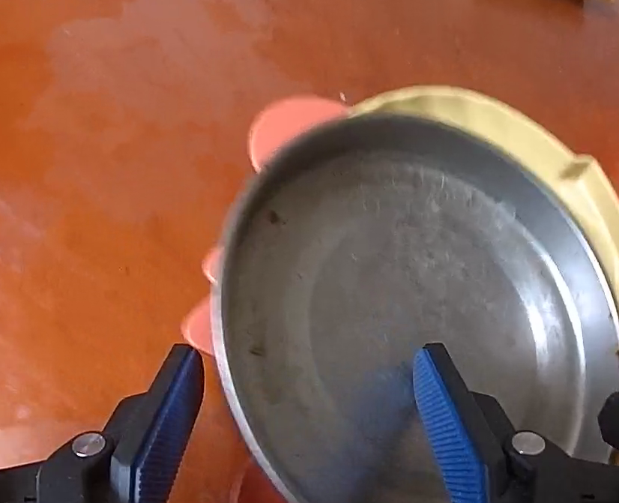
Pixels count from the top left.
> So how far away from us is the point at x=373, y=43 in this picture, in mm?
233 millimetres
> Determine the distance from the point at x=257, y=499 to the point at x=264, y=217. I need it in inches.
3.3 inches
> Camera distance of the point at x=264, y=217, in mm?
126 millimetres
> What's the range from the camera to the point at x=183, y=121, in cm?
17.6 centimetres
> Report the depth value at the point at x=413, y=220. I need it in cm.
14.4 centimetres
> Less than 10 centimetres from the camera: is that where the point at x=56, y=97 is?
Nope
